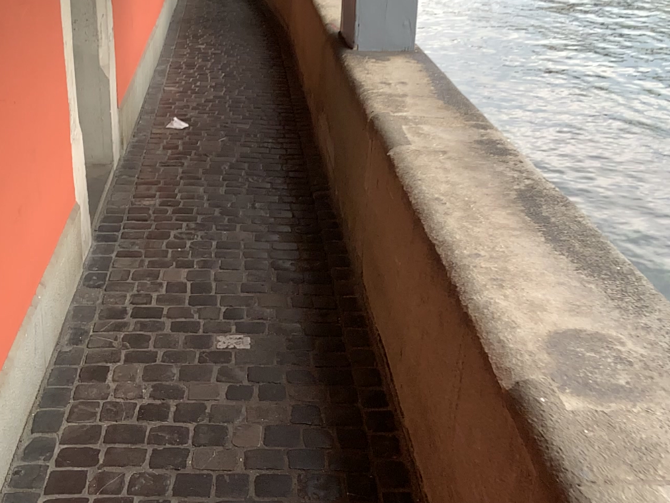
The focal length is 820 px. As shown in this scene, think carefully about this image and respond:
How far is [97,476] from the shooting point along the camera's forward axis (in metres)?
2.02

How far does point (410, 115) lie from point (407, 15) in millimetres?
1111

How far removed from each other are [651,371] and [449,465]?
0.47 m

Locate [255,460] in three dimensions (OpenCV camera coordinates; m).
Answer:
(-0.20, 0.53, 2.11)

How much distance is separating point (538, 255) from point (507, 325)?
358 mm

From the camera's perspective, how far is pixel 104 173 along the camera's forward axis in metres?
3.88

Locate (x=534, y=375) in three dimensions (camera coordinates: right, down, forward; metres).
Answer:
(0.34, 0.21, 1.44)

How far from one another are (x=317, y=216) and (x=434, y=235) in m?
1.71

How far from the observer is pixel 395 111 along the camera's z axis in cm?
294

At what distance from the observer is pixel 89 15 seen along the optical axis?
3.24m

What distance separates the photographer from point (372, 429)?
2.27 metres

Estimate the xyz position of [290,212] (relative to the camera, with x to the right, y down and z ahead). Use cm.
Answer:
(-20, -17, 369)

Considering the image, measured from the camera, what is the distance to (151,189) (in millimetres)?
3878

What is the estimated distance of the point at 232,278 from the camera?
3.06 m

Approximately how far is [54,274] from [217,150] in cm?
203

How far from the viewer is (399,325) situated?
227 centimetres

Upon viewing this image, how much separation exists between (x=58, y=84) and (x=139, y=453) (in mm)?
1213

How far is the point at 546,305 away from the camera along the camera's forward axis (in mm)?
1684
